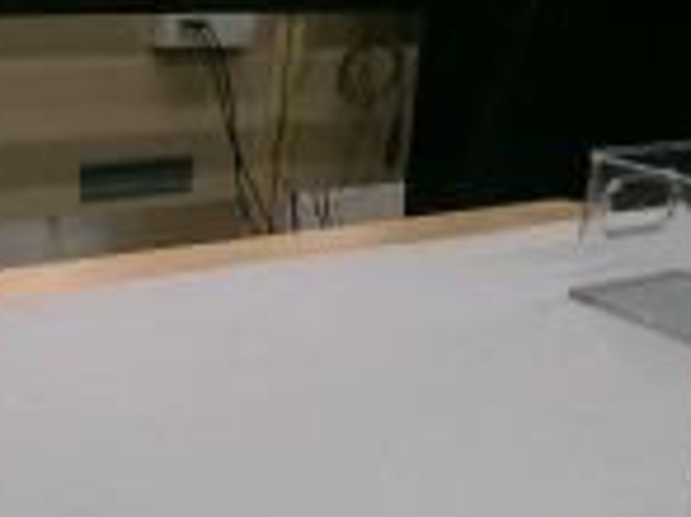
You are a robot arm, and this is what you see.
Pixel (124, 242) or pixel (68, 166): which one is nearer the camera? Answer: pixel (68, 166)
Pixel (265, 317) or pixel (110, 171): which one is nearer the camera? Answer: pixel (265, 317)
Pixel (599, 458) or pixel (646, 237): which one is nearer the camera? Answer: pixel (599, 458)
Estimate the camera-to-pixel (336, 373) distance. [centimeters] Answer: 42.5
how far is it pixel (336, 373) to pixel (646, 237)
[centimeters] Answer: 19.6
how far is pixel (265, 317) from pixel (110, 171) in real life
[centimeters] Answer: 120.7
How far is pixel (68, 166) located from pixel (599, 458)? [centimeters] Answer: 131.9
